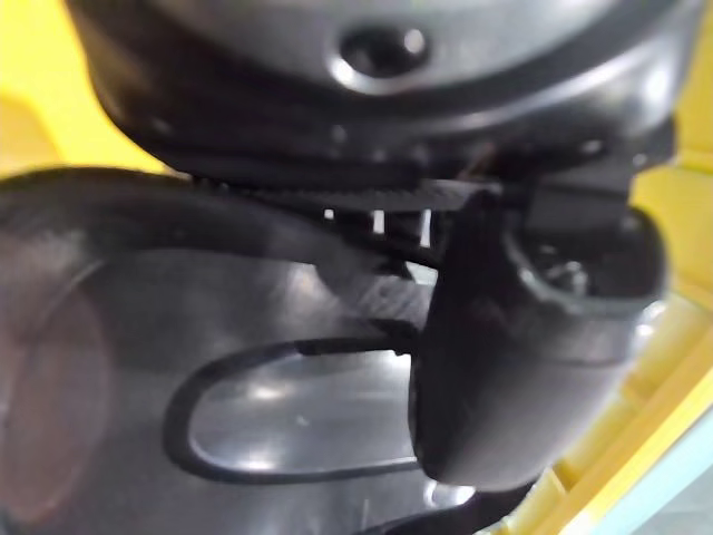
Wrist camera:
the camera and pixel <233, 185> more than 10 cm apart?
Nope
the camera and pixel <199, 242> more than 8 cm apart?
Nope
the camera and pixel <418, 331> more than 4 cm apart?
Yep
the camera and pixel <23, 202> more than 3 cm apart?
Yep
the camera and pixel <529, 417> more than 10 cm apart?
Nope
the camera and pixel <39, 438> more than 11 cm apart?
Nope
